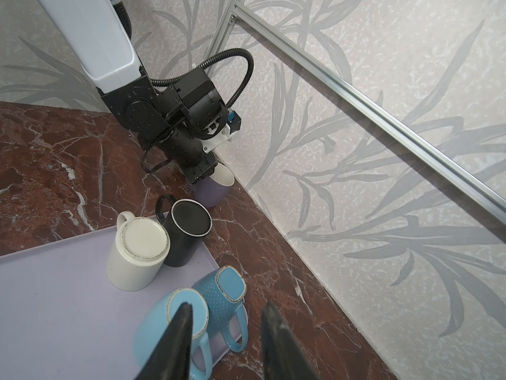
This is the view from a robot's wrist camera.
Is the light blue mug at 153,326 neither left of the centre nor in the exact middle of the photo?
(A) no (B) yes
A
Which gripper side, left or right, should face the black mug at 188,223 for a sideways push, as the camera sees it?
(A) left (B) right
A
